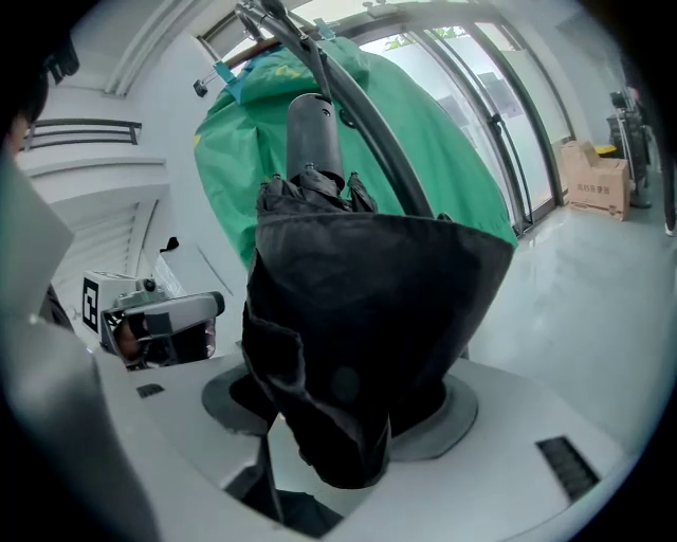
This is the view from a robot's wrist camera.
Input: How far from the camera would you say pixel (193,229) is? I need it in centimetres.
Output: 117.3 cm
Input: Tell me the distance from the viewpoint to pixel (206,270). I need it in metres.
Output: 1.255 m
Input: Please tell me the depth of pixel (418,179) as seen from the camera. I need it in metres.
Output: 0.120 m
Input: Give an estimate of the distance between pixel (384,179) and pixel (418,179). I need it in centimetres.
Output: 12.9 cm
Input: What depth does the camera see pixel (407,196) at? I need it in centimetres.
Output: 12.6 cm
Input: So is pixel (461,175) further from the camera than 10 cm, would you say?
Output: yep
